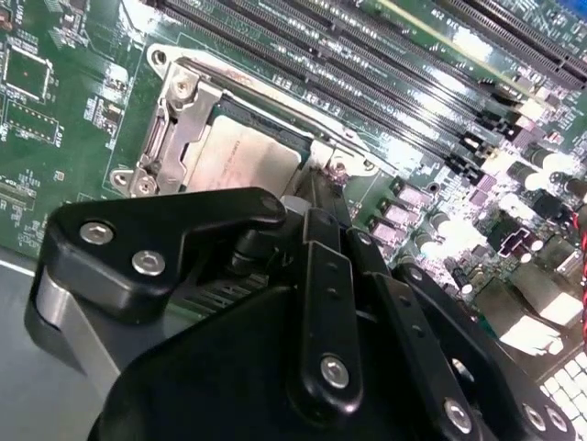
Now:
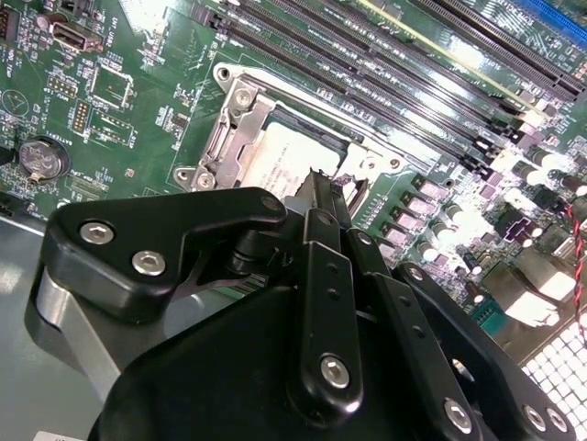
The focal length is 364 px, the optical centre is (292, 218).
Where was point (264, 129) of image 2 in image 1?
[210, 123]
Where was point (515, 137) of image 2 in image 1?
[510, 133]
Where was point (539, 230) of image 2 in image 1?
[540, 242]
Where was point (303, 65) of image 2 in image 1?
[254, 47]
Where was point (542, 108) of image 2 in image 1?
[543, 98]
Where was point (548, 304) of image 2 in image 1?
[549, 330]
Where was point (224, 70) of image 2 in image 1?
[159, 53]
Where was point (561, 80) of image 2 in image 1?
[566, 63]
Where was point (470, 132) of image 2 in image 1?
[458, 128]
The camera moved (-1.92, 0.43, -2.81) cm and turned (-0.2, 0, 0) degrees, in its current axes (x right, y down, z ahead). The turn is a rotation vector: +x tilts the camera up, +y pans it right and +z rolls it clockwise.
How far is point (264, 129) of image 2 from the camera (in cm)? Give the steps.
Same point in image 1: (210, 123)
Lens distortion: small
With the camera's turn undone = (210, 123) rotated by (0.2, 0, 0) degrees = (210, 122)
Parallax in x = 210 − 264 = -54 px
Pixels from centre = 210 − 292 = -82 px
Depth = (focal length × move right − pixels from centre × move ahead) / parallax = (364 × (-1.92) − (-82) × (-2.81)) / (-54) = (-698.88 − 230.42) / (-54) = -929.3 / (-54) = 17.2 cm
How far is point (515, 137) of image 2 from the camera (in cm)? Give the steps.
Same point in image 1: (510, 133)
Lens distortion: small
With the camera's turn undone = (510, 133) rotated by (0.2, 0, 0) degrees = (510, 132)
Parallax in x = 510 − 515 = -5 px, too small to triangulate
Estimated depth ≈ 16.3 cm
